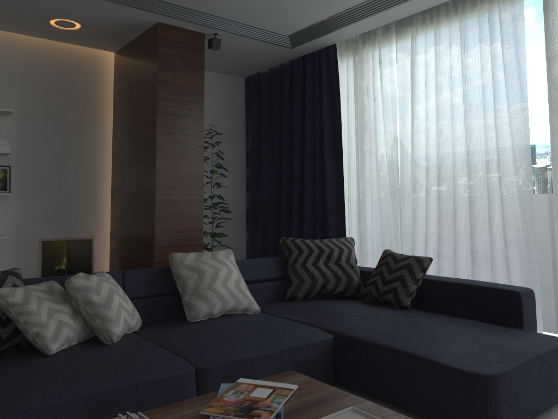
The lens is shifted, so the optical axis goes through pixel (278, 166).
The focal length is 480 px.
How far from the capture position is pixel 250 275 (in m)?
3.35

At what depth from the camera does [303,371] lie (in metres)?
2.40

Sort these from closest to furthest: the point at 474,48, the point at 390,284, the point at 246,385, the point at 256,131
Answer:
the point at 246,385 < the point at 390,284 < the point at 474,48 < the point at 256,131

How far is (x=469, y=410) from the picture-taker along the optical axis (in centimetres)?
199

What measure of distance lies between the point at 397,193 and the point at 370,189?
298 mm

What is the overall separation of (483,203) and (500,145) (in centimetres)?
45

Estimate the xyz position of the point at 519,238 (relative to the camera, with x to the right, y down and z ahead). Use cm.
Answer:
(167, 50, 335)

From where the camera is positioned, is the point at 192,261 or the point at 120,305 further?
the point at 192,261

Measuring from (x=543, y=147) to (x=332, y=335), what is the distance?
6.59ft

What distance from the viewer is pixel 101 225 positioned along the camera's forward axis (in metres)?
4.83

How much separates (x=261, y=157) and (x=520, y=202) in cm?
300

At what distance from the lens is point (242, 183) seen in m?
5.79

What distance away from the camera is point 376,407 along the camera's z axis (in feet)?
4.99

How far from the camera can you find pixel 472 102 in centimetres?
364

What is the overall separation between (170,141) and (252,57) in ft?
4.94

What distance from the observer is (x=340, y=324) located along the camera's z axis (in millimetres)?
2678

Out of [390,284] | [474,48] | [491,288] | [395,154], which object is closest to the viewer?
[491,288]

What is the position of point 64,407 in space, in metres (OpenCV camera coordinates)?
(-0.76, 0.85, 1.70)

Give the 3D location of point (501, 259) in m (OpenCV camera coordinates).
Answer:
(1.59, 0.66, 3.44)

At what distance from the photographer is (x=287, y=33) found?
440cm

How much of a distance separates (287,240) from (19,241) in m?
2.54

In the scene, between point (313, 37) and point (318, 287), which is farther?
point (313, 37)
